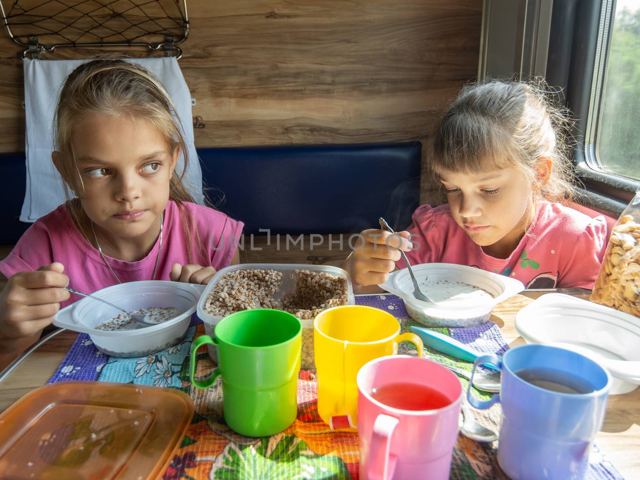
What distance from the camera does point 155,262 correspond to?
4.54 ft

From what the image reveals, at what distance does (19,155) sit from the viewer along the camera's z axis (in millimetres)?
2004

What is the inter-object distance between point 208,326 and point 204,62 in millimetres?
1560

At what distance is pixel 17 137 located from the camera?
6.68ft

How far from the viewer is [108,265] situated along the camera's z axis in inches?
52.0

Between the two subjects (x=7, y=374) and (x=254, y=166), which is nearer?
(x=7, y=374)

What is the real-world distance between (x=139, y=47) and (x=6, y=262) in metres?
1.18

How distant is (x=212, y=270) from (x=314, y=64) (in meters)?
1.30

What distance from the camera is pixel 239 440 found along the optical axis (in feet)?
2.02

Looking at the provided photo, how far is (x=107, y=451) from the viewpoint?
59cm

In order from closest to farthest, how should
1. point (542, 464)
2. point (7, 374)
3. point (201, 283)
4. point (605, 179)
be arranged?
point (542, 464), point (7, 374), point (201, 283), point (605, 179)

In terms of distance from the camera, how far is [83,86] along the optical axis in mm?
1233

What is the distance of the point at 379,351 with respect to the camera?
61cm

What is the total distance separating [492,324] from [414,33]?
157 cm

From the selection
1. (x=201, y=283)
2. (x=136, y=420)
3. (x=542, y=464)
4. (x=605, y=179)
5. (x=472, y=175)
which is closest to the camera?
(x=542, y=464)

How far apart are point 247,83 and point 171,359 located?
5.07 ft

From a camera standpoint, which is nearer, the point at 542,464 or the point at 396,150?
the point at 542,464

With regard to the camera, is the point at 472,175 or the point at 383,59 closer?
the point at 472,175

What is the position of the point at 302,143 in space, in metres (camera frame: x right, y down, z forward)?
(-0.08, -0.44, 2.17)

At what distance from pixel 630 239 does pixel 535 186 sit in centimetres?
46

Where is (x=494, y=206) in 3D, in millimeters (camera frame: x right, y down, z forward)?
(474, -92, 1297)

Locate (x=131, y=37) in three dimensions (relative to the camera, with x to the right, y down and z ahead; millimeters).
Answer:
(-798, -856, 1995)

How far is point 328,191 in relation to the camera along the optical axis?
209cm
